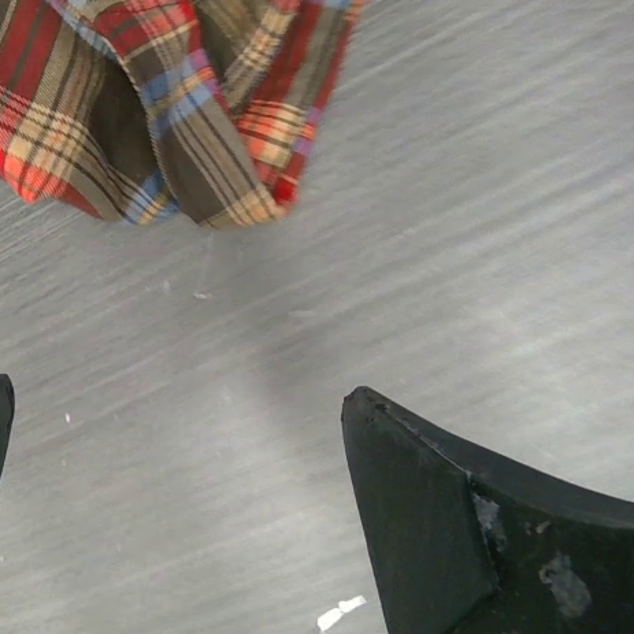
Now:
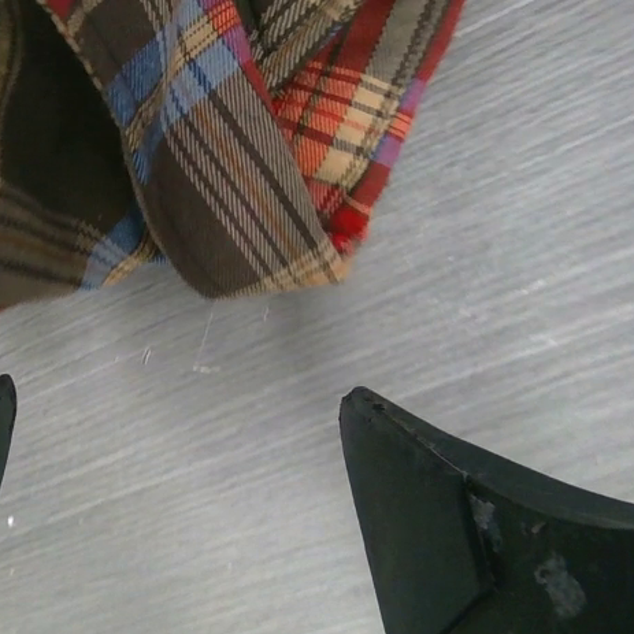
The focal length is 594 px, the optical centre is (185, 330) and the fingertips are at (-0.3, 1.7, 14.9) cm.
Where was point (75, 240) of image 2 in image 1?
[123, 188]
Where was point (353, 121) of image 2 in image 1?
[279, 127]
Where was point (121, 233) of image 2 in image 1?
[148, 185]
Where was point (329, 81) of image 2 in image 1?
[263, 108]
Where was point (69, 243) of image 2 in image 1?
[119, 184]
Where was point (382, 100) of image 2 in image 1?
[294, 116]
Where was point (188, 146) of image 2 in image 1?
[184, 132]
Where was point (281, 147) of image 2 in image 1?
[235, 136]
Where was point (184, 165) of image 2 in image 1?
[181, 142]
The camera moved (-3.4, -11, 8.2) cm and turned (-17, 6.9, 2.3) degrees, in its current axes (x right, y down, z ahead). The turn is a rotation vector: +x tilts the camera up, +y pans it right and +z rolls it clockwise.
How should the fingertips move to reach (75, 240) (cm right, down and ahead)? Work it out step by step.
In image 1: (123, 188)
Lens distortion: small
With the camera's turn undone = (123, 188) rotated by (17, -6.9, -2.3) degrees = (25, -20)
Parallax in y = -20 − 240 = -260 px
Pixels from centre = -20 − 330 = -350 px
Depth = (focal length × move down − pixels from centre × move ahead) ÷ parallax = (594 × (-11) − (-350) × 8.2) ÷ (-260) = (-6534 − (-2870)) ÷ (-260) = -3664 ÷ (-260) = 14.1 cm
Right of the camera = (x − centre x) × depth ÷ focal length = (75 − 185) × 14.1 ÷ 594 = -2.6 cm
Down from the camera = (y − centre y) × depth ÷ focal length = (240 − 330) × 14.1 ÷ 594 = -2.1 cm
Offset = (right, down, depth) − fingertips = (-2.6, -2.1, 14.1) − (-0.3, 1.7, 14.9) = (-2.3, -3.8, -0.8) cm
Is that point where the fingertips would close? no
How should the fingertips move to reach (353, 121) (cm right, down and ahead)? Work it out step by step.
In image 1: (279, 127)
Lens distortion: small
With the camera's turn undone = (279, 127) rotated by (17, -6.9, -2.3) degrees = (202, -98)
Parallax in y = -98 − 121 = -219 px
Pixels from centre = -98 − 330 = -428 px
Depth = (focal length × move down − pixels from centre × move ahead) ÷ parallax = (594 × (-11) − (-428) × 8.2) ÷ (-219) = (-6534 − (-3509.6)) ÷ (-219) = -3024.4 ÷ (-219) = 13.8 cm
Right of the camera = (x − centre x) × depth ÷ focal length = (353 − 185) × 13.8 ÷ 594 = 3.9 cm
Down from the camera = (y − centre y) × depth ÷ focal length = (121 − 330) × 13.8 ÷ 594 = -4.9 cm
Offset = (right, down, depth) − fingertips = (3.9, -4.9, 13.8) − (-0.3, 1.7, 14.9) = (4.2, -6.6, -1.1) cm
Is that point where the fingertips would close? no
